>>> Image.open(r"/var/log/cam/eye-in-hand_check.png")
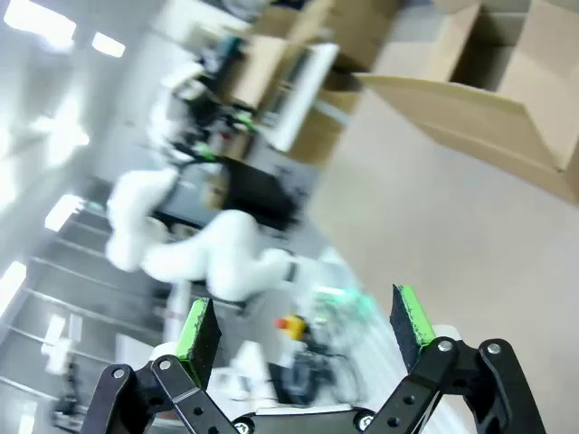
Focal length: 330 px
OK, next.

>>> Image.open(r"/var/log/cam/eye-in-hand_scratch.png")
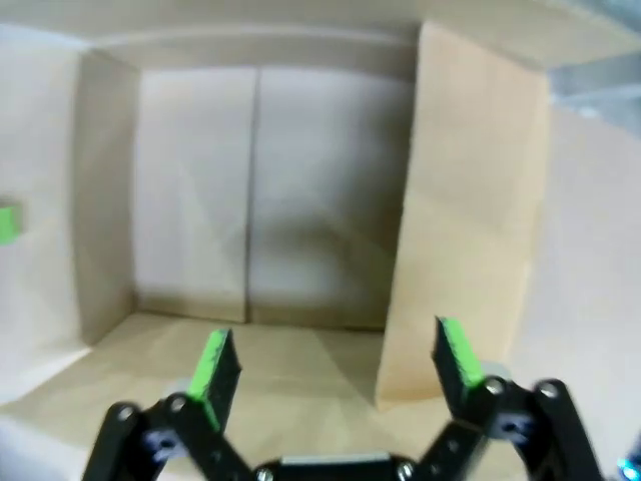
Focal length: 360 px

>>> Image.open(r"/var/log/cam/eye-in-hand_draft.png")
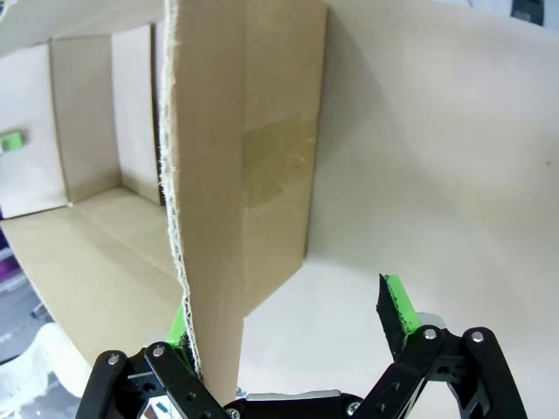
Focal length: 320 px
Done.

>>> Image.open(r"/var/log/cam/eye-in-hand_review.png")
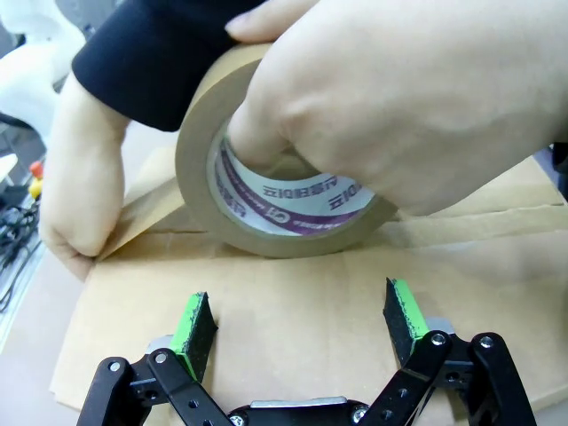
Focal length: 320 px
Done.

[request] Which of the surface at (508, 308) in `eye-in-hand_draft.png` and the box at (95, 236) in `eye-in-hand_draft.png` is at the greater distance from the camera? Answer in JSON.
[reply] {"value": "box at (95, 236) in `eye-in-hand_draft.png`"}
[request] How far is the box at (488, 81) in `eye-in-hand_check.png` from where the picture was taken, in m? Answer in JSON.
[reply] {"value_m": 0.51}
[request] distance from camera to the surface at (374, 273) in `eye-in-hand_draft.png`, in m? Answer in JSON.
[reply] {"value_m": 0.29}
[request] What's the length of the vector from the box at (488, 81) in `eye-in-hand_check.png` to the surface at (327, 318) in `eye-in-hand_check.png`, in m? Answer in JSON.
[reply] {"value_m": 0.74}
